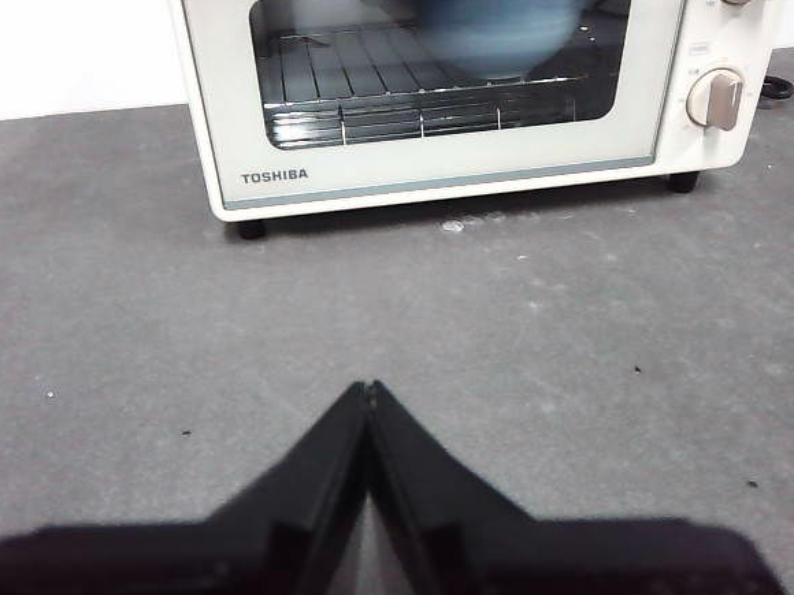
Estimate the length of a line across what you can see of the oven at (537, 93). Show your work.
Physical span ≈ 35.4 cm
Opposite edges: (188, 93), (764, 93)
Apparent span = 764 - 188 = 576 px
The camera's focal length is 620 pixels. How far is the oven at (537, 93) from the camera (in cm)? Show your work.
Depth = focal length · physical span / apparent span = 620 · 35.4 / 576 = 38.1 cm
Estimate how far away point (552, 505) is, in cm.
23.8
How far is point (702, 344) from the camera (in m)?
0.31
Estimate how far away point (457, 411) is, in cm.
28.2
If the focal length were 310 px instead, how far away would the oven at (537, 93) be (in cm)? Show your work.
Depth = focal length · physical span / apparent span = 310 · 35.4 / 576 = 19.1 cm
